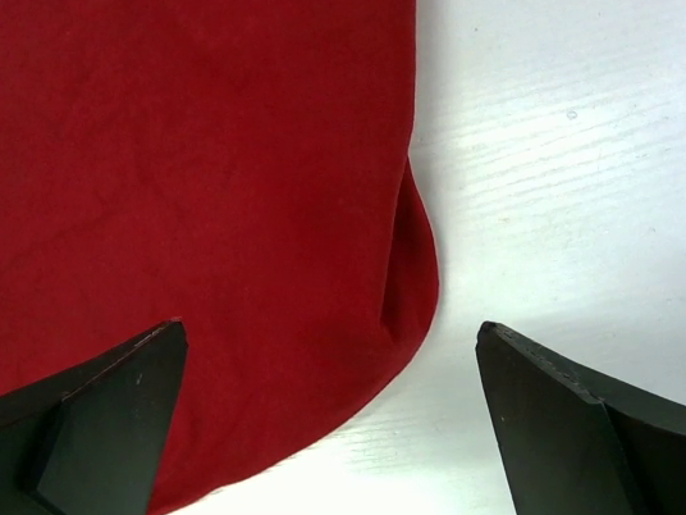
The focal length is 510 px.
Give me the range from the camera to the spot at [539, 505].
It's about 10 centimetres away.
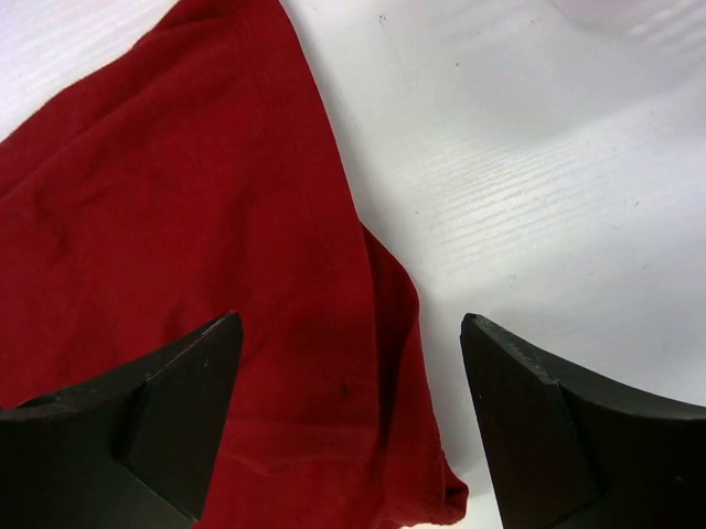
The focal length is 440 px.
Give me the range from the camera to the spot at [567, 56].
It's about 18 centimetres away.
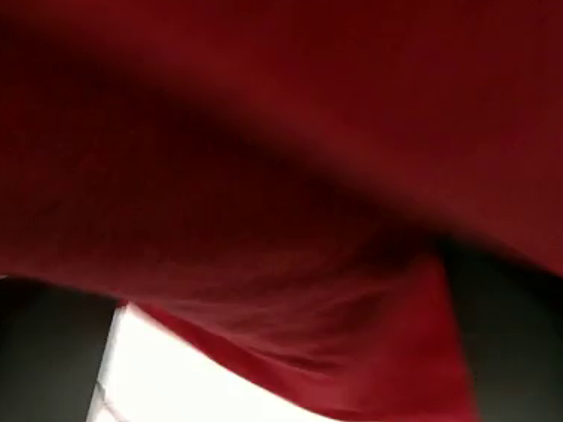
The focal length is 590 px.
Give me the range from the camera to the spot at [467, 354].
It's about 13 centimetres away.
